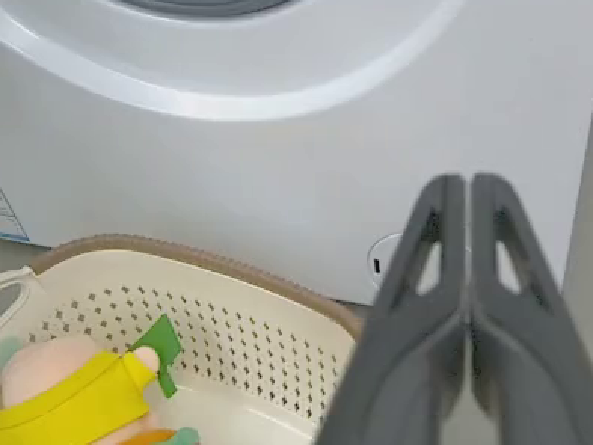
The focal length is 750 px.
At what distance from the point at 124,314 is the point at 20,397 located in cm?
10.0

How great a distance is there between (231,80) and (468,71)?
193mm

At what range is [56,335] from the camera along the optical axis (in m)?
0.647

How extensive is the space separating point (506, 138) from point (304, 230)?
0.213m

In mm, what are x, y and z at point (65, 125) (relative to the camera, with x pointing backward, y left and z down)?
(-666, 189, -84)

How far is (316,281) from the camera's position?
2.297ft

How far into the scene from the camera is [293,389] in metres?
0.641

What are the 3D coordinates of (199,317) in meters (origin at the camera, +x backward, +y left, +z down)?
(-0.648, 0.076, 0.076)

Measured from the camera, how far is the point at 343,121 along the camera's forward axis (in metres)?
0.546

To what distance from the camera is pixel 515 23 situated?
0.436 m

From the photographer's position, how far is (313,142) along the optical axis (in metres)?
0.574

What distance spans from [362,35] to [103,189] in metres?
0.311

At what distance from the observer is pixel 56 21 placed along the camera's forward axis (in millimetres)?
609

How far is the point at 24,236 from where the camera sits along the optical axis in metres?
0.819

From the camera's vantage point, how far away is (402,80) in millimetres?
501

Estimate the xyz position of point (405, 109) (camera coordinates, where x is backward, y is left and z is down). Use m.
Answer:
(-0.518, -0.076, -0.081)
